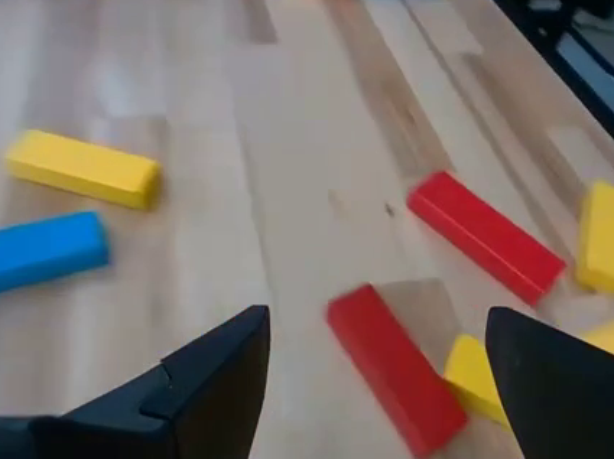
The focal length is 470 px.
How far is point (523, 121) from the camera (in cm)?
34.6
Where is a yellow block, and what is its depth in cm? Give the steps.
Location: (54, 160)
Endpoints: (10, 149), (156, 187)
Span in the image = sqrt((156 - 10)**2 + (187 - 149)**2) = 151 px
Actual span ~ 7.7 cm
Distance = focal length * actual span / span in the image = 470 * 7.7 / 151 = 24.0 cm
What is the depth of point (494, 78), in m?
0.377
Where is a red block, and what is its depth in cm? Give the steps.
Location: (412, 393)
Endpoints: (347, 293), (446, 444)
Span in the image = sqrt((446 - 347)**2 + (444 - 293)**2) = 181 px
Actual span ~ 7.6 cm
Distance = focal length * actual span / span in the image = 470 * 7.6 / 181 = 19.7 cm
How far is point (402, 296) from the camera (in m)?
0.238
